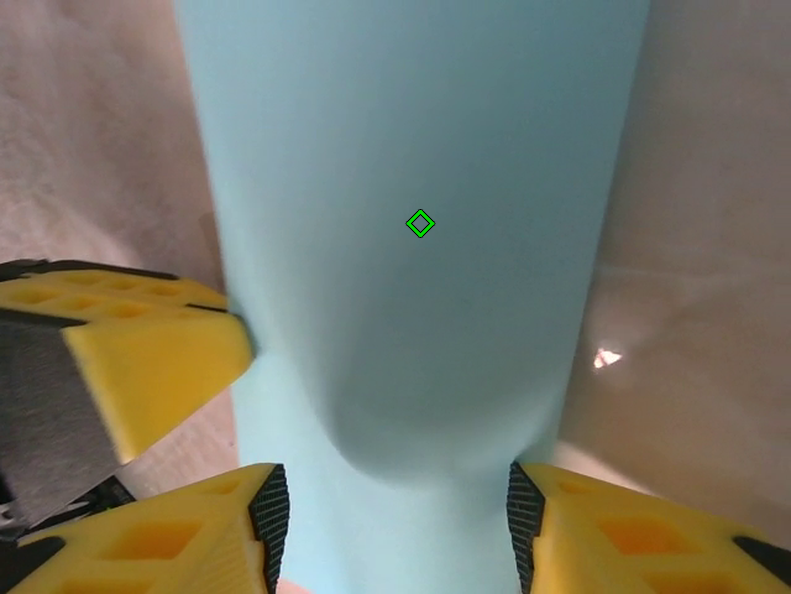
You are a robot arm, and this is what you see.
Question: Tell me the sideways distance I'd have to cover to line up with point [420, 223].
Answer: 0.5cm to the right.

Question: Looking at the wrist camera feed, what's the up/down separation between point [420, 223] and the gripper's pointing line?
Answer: 4.3cm up.

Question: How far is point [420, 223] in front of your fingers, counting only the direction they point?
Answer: 2.9cm.

